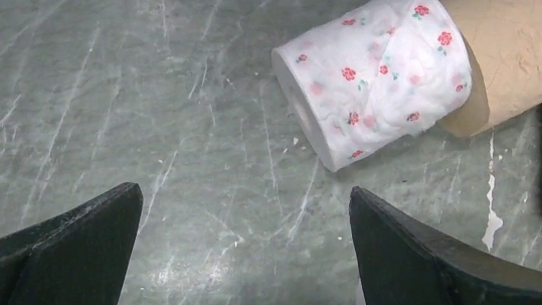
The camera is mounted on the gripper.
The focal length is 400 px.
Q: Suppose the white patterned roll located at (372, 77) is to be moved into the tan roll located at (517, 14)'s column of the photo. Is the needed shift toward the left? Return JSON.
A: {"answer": "no"}
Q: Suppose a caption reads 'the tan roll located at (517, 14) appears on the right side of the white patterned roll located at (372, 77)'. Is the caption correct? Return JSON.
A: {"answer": "yes"}
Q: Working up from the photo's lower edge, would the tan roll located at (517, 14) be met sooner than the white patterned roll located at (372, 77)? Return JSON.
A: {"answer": "no"}
